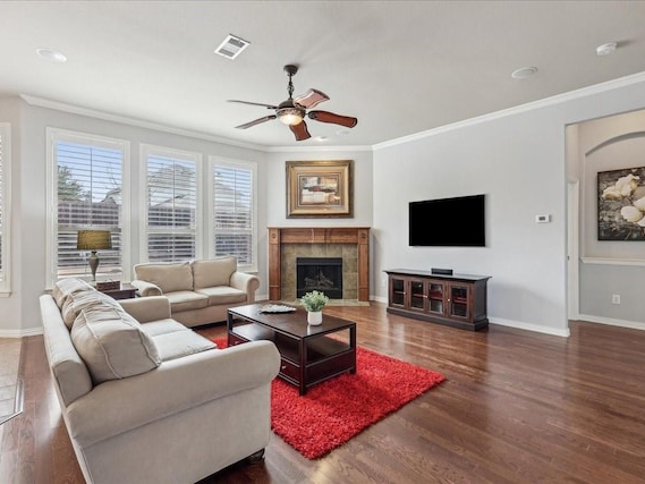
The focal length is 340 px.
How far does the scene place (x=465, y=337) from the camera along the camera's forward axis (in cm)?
413

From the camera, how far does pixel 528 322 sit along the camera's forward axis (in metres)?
4.38

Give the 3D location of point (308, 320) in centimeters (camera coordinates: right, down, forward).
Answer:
(-12, 69, 304)

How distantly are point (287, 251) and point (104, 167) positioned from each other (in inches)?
121

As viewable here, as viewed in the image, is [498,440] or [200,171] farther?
[200,171]

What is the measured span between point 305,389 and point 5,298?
4.14m

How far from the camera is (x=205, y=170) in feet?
19.2

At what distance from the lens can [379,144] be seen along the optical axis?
6253mm

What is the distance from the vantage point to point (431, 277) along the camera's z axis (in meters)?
4.84

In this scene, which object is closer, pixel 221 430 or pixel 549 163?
pixel 221 430

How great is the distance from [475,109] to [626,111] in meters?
1.58

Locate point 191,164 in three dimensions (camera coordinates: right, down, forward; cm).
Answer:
(-215, -127, 568)

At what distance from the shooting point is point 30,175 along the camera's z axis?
432cm

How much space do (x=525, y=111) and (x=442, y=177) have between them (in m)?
1.39

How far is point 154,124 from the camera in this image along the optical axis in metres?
5.23

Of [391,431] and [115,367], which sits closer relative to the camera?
[115,367]

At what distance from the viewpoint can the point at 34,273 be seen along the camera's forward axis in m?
4.36

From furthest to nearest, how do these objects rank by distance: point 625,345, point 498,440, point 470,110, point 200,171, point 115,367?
1. point 200,171
2. point 470,110
3. point 625,345
4. point 498,440
5. point 115,367

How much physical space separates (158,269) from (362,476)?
3.94m

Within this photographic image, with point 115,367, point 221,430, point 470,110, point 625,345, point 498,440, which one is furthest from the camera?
point 470,110

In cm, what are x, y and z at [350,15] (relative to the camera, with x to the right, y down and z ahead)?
(22, -172, 259)

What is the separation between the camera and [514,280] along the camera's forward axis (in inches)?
178

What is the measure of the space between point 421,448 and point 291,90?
3149 mm
